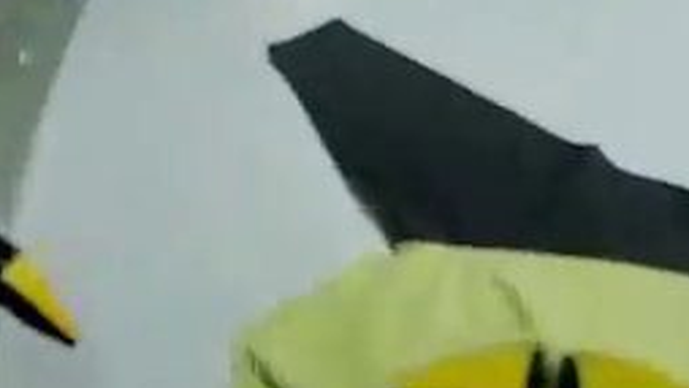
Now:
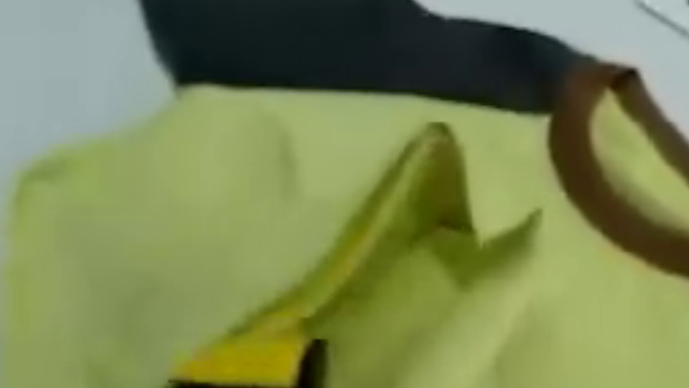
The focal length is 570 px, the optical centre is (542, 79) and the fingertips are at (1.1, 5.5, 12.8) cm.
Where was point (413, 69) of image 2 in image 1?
[618, 232]
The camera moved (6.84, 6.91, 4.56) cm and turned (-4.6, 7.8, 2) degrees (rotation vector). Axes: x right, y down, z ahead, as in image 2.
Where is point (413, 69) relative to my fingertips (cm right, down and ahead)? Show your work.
Same point in image 1: (618, 232)
Lens distortion: small
With the camera's turn undone = (618, 232) rotated by (4.6, -7.8, -2) degrees = (544, 181)
Parallax in x = 544 − 413 = 131 px
Pixels from centre = 544 − 542 = 2 px
Depth = (focal length × move right − pixels from centre × move ahead) ÷ parallax = (570 × 6.84 − 2 × 4.56) ÷ 131 = (3898.8 − 9.12) ÷ 131 = 3889.68 ÷ 131 = 29.7 cm
Right of the camera = (x − centre x) × depth ÷ focal length = (413 − 542) × 29.7 ÷ 570 = -6.7 cm
Down from the camera = (y − centre y) × depth ÷ focal length = (69 − 79) × 29.7 ÷ 570 = -0.5 cm
Offset = (right, down, depth) − fingertips = (-6.7, -0.5, 29.7) − (1.1, 5.5, 12.8) = (-7.8, -6.0, 16.9) cm
Between the fingers? no
